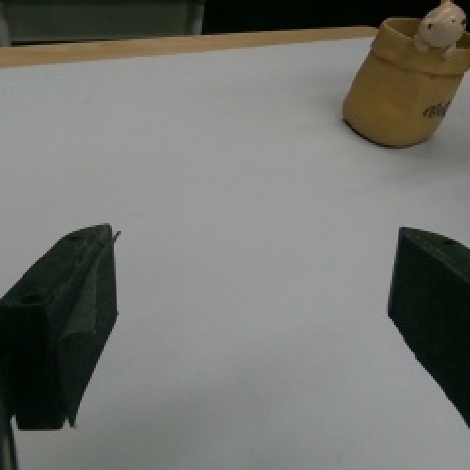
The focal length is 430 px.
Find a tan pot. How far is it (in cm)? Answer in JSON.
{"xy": [406, 83], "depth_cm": 30.5}
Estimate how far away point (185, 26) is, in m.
1.73
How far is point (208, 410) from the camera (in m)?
0.16
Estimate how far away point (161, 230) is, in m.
0.23
